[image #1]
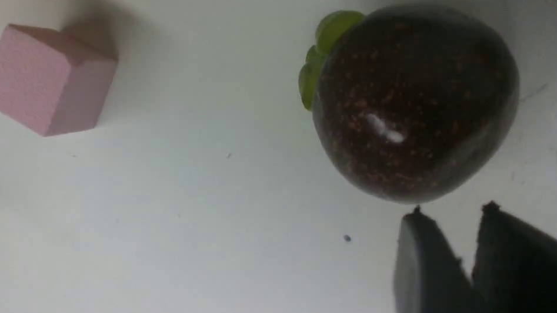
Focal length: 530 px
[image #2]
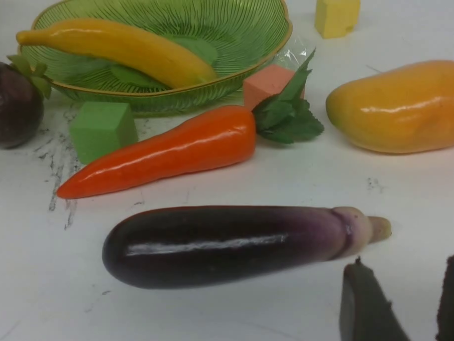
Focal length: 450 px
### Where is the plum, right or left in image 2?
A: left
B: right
A

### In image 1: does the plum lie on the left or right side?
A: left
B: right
B

